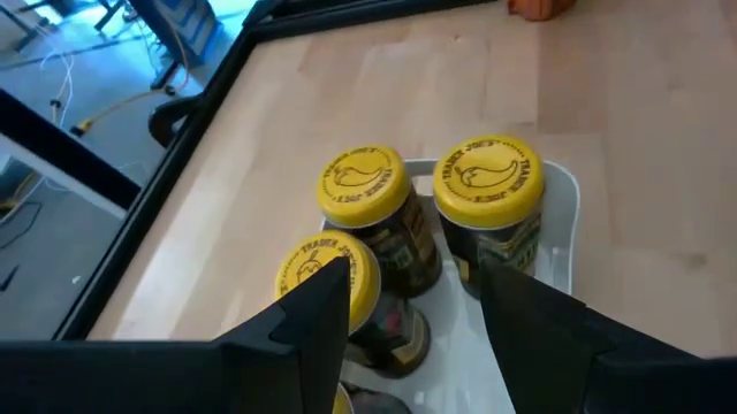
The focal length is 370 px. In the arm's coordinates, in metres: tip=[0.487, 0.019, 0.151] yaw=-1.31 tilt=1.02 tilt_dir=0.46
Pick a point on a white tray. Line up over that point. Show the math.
White tray: at (454, 385)
Where the gripper would land: (466, 382)
Gap right in the picture ≈ -0.008 m
Gap up in the picture ≈ -0.001 m
Picture right, in the arm's axes = (cos(yaw), sin(yaw)) = (cos(-1.31), sin(-1.31)) = (0.258, -0.966)
Picture up, in the arm's axes = (-sin(yaw), cos(yaw)) = (0.966, 0.258)
Move = gap right × picture right + gap up × picture up = -0.008 × (0.258, -0.966) + (-0.001) × (0.966, 0.258) = (-0.003, 0.007) m
Target = tip + move = (0.487, 0.019) + (-0.003, 0.007) = (0.484, 0.026) m
Distance to move = √((-0.003)² + 0.007²) = 0.008 m
Lined up before the move (within 0.02 m)? 0.008 < 0.02, so yes
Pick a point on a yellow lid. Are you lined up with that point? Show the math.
Yellow lid: at (487, 179)
Where the gripper would land: (466, 382)
Gap right in the picture ≈ 0.031 m
Gap up in the picture ≈ 0.058 m
Picture right, in the arm's axes = (cos(yaw), sin(yaw)) = (cos(-1.31), sin(-1.31)) = (0.258, -0.966)
Picture up, in the arm's axes = (-sin(yaw), cos(yaw)) = (0.966, 0.258)
Move = gap right × picture right + gap up × picture up = 0.031 × (0.258, -0.966) + 0.058 × (0.966, 0.258) = (0.064, -0.015) m
Target = tip + move = (0.487, 0.019) + (0.064, -0.015) = (0.551, 0.004) m
Distance to move = √(0.064² + (-0.015)²) = 0.066 m
Lined up (within 0.02 m)? 0.066 ≥ 0.02, so no
